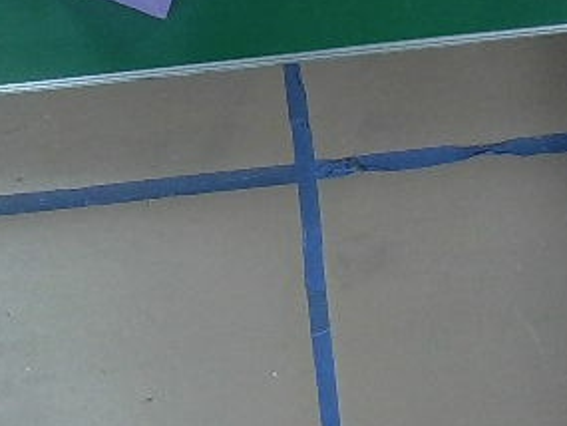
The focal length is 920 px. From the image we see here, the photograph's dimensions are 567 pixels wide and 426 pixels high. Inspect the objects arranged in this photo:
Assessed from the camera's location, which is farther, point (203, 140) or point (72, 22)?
point (203, 140)

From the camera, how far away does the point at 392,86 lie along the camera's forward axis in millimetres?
479

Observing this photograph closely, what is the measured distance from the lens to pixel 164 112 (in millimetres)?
473

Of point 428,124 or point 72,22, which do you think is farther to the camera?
point 428,124

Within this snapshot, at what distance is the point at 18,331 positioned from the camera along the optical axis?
1.553 ft

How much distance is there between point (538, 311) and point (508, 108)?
0.352ft

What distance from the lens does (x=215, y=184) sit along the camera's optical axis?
476 millimetres

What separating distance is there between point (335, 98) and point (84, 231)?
14.6cm

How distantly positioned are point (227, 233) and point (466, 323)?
134mm

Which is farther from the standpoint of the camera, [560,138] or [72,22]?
[560,138]

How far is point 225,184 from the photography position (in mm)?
476

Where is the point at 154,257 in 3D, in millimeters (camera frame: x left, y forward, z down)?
(67, 476, 23)

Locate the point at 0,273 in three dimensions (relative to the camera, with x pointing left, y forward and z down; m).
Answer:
(0.146, 0.472, 0.031)

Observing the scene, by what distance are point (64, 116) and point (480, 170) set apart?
216 mm

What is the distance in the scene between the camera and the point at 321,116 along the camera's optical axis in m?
0.478

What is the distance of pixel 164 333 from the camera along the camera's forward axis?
0.477 meters

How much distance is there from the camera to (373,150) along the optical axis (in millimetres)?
480

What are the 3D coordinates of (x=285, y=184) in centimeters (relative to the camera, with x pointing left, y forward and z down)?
(-0.1, 47.8, -1.5)

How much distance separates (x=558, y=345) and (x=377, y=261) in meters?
0.107

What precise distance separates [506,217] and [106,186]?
0.683 feet

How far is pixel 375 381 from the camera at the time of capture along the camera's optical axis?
0.484 m
